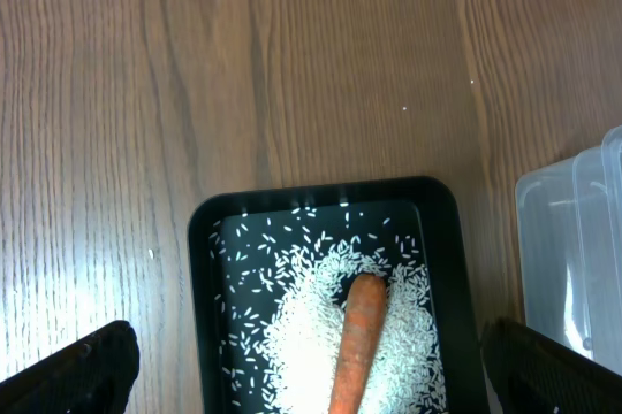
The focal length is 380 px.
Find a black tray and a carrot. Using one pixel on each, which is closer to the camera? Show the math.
Black tray: pixel (416, 200), depth ≈ 29.9 cm
Carrot: pixel (368, 292), depth ≈ 26.5 cm
Compare the depths: 26.5 < 29.9
Closer: carrot
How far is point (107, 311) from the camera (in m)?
0.258
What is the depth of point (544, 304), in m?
0.295
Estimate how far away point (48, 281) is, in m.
0.254
